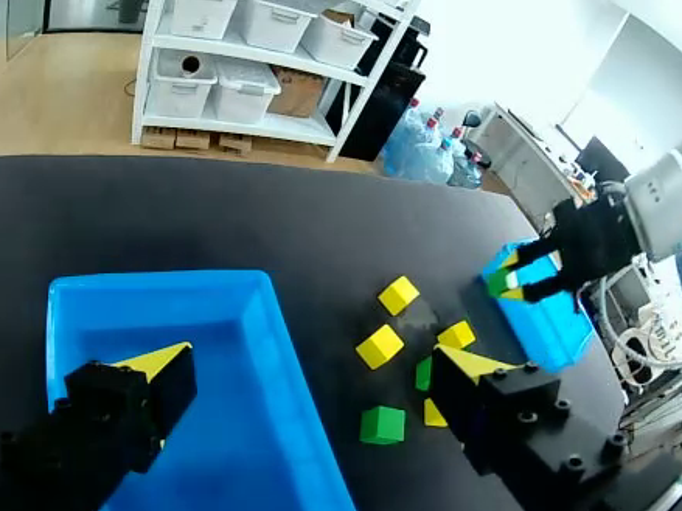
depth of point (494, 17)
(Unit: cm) approx. 186.5 cm
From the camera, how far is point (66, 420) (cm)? approx. 4.9 cm
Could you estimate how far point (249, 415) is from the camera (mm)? approx. 241 mm
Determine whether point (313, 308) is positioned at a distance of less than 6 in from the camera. no
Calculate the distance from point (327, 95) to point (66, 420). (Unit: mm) approx. 2016 mm
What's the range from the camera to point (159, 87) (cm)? approx. 112.3 cm
